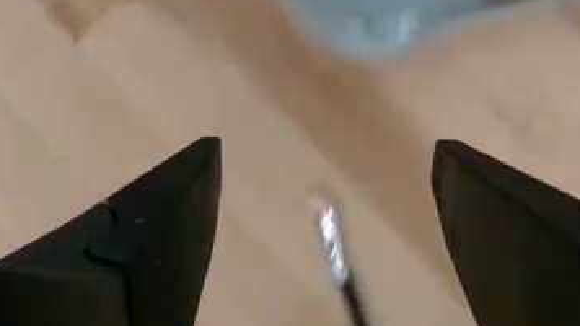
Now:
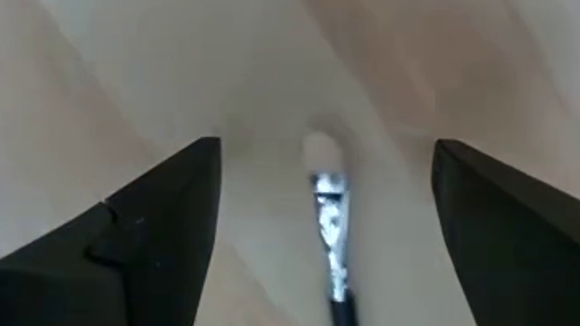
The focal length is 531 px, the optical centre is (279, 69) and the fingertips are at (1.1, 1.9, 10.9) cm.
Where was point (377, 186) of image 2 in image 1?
[354, 220]
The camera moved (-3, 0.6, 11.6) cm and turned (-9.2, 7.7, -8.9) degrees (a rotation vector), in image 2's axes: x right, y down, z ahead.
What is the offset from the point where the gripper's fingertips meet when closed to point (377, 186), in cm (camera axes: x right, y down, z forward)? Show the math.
Same point in image 1: (354, 220)
Lens distortion: small
With the camera's turn undone = (354, 220) rotated by (9.2, -7.7, 8.9) degrees = (264, 134)
Disparity in x = 264 - 377 = -113 px
Pixels from centre = 264 - 279 = -15 px
Depth = (focal length × move right - pixels from centre × move ahead) / disparity = (531 × (-3) - (-15) × 11.6) / (-113) = (-1593 - (-174)) / (-113) = -1419 / (-113) = 12.6 cm
Right of the camera = (x - centre x) × depth / focal length = (377 - 279) × 12.6 / 531 = 2.3 cm
Down from the camera = (y - centre y) × depth / focal length = (186 - 69) × 12.6 / 531 = 2.8 cm
Offset = (right, down, depth) - fingertips = (2.3, 2.8, 12.6) - (1.1, 1.9, 10.9) = (1.2, 0.9, 1.7) cm
Between the fingers? maybe
